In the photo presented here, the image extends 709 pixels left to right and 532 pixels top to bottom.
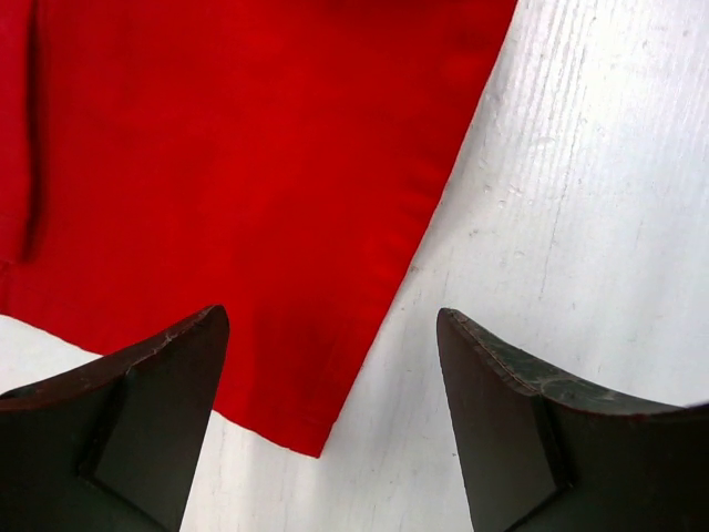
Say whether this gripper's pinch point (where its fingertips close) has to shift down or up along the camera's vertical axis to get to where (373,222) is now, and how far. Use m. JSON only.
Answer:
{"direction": "up", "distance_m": 0.036}

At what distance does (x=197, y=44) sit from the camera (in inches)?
6.62

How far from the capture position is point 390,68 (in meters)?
0.160

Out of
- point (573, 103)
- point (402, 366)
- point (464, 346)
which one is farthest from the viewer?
point (402, 366)

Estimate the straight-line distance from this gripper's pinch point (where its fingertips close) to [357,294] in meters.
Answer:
0.033

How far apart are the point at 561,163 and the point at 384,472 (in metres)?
0.150

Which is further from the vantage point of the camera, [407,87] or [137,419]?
[407,87]

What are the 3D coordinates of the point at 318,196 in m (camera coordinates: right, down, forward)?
(-0.011, -0.029, 0.174)

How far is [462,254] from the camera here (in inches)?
6.75

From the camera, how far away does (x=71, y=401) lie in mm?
70

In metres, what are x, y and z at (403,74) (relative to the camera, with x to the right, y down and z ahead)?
(0.021, -0.072, 0.160)

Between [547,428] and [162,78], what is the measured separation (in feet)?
0.593

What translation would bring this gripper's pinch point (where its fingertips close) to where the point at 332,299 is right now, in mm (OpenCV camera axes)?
(0, -4, 33)

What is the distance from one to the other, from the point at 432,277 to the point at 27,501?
14.2 cm

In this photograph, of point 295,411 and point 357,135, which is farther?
point 295,411

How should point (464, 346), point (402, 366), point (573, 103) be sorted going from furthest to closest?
point (402, 366) > point (573, 103) > point (464, 346)

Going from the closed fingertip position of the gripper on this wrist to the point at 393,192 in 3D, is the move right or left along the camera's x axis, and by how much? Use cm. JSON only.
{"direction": "right", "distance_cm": 2.4}

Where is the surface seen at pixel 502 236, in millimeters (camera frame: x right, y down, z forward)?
(60, -13, 168)

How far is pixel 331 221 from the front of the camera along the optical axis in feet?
0.576

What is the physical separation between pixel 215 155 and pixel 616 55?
0.500 ft

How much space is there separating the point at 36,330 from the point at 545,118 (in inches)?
9.66

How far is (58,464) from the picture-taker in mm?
65

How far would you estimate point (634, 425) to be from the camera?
0.047m

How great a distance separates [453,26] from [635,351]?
0.464ft

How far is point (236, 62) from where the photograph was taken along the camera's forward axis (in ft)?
0.549

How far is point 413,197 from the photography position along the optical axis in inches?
6.65

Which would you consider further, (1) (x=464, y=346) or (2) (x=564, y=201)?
(2) (x=564, y=201)
